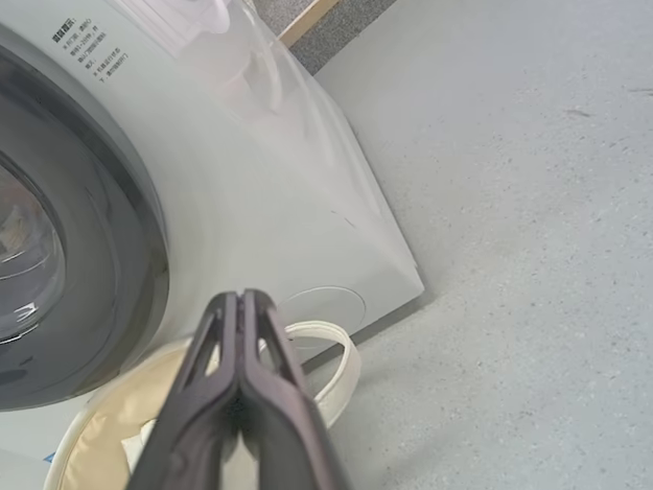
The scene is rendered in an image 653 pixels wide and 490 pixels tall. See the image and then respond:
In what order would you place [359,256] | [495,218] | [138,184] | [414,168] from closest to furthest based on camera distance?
1. [138,184]
2. [359,256]
3. [495,218]
4. [414,168]

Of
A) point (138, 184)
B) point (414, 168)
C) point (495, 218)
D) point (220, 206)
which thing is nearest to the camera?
point (138, 184)

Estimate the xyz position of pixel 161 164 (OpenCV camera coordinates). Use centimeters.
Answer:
(-13.9, -6.8, 41.7)

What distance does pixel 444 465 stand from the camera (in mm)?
527

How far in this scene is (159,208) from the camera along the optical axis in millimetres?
428

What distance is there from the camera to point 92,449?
602 millimetres

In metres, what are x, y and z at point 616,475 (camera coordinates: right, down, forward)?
(0.228, 0.183, 0.442)

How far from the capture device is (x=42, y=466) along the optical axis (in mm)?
999

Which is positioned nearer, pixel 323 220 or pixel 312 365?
pixel 323 220

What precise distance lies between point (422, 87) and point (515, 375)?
502 mm

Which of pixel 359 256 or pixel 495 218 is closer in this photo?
pixel 359 256

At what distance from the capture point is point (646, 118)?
59.0cm

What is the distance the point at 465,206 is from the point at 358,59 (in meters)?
0.47

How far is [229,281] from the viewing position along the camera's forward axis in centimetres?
53.2

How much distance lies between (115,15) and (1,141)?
0.13 metres

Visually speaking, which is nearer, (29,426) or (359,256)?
(359,256)

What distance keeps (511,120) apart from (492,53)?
0.15 meters

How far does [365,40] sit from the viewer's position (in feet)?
3.40

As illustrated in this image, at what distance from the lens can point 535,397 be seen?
51.0 centimetres

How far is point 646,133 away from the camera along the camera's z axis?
1.907ft

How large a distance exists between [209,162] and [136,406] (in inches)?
14.21

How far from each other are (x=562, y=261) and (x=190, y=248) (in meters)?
0.38

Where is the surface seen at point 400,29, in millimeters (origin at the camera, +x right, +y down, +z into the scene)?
(136, -401, 978)
